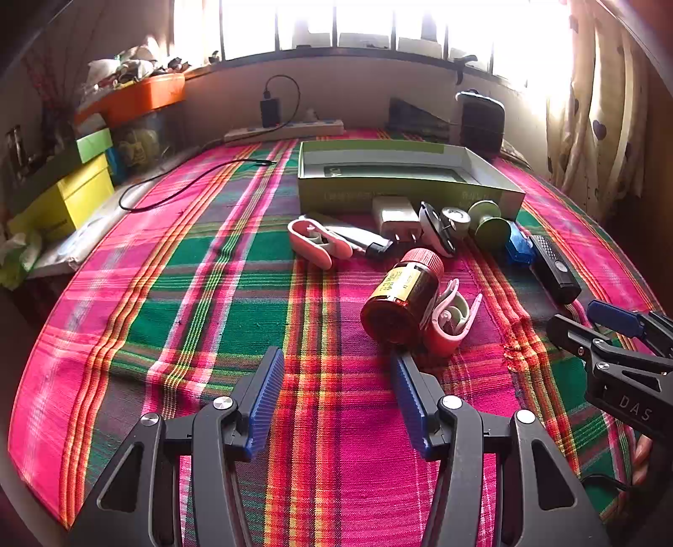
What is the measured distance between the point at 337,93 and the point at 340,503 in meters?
0.689

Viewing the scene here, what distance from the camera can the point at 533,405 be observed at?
0.099 metres

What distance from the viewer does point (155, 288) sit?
16.4 centimetres

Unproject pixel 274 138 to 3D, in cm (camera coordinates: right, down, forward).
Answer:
(-12.8, -30.8, 46.9)

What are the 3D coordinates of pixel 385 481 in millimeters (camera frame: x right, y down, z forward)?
(20, 81, 83)

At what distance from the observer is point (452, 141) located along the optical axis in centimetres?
42.1

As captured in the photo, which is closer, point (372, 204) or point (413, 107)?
point (372, 204)

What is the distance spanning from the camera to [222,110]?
1.636 feet

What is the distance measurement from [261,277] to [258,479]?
4.89 inches

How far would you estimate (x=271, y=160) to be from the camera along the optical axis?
349 millimetres

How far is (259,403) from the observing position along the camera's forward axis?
0.076m

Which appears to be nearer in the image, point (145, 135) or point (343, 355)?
point (343, 355)

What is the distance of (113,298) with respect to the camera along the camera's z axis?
0.513ft

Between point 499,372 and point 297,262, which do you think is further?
point 297,262

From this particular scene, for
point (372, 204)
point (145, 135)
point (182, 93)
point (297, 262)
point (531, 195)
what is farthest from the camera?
point (182, 93)

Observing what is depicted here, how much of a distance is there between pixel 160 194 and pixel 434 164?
1.326ft

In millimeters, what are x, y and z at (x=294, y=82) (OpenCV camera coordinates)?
(-97, -482, 469)

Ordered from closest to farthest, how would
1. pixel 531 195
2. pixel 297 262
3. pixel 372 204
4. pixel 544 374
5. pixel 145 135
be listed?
pixel 544 374
pixel 297 262
pixel 372 204
pixel 531 195
pixel 145 135

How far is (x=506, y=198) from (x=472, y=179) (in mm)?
104

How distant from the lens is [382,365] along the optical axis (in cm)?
12.5

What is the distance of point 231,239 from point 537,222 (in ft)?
1.099

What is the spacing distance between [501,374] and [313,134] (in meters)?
0.526

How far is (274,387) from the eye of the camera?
9.8 cm
